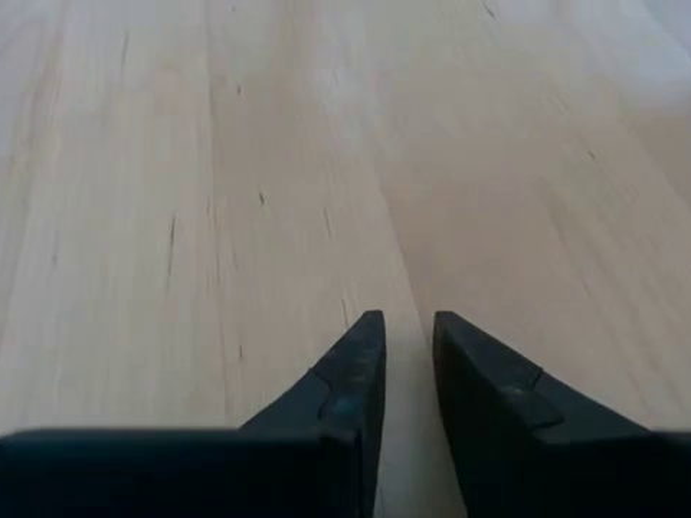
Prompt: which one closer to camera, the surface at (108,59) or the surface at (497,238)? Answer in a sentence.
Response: It looks like the surface at (497,238) is nearer.

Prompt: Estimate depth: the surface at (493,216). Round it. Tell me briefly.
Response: Roughly 13 cm from the viewpoint.

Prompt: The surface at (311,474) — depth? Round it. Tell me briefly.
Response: Maybe 3 cm.

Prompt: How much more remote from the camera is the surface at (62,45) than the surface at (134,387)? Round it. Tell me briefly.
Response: Around 6 cm, I think.

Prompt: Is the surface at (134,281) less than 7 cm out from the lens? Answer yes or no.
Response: no

